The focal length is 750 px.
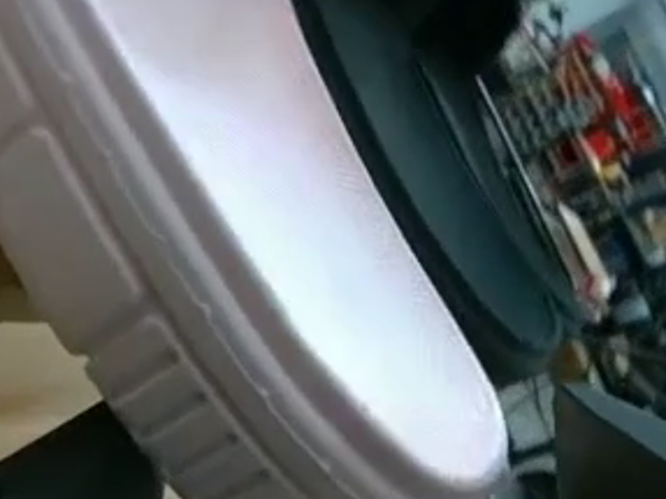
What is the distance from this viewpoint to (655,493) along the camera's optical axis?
7.9cm

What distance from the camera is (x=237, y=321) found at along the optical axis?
8.1 centimetres

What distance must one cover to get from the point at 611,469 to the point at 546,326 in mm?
141

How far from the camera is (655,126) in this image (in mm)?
3895

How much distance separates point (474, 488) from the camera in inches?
3.93

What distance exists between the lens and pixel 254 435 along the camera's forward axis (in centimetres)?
8.2

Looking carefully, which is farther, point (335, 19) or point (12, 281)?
point (335, 19)

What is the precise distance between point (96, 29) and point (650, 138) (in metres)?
4.178

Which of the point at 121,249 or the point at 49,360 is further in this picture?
the point at 49,360

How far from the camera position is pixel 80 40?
81 millimetres

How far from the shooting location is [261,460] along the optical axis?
3.29 inches

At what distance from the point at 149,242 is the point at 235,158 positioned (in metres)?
0.018

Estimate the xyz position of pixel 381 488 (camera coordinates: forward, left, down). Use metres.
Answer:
(0.086, -0.006, 0.028)

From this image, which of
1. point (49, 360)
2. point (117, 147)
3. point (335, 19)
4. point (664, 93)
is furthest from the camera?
point (664, 93)

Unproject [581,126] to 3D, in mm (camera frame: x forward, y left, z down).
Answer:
(4009, -1291, -638)

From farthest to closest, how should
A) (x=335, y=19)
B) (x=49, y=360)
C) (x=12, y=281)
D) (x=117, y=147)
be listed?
(x=49, y=360)
(x=335, y=19)
(x=12, y=281)
(x=117, y=147)

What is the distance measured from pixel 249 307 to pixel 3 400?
230 mm

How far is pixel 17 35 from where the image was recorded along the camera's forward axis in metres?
0.081

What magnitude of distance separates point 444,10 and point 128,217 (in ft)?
0.793

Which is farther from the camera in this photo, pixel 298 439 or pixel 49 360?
pixel 49 360

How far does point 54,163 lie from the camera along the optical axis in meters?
0.082

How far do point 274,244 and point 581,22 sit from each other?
173.74 inches

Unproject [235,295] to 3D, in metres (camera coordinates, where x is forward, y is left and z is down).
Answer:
(0.082, 0.011, 0.005)
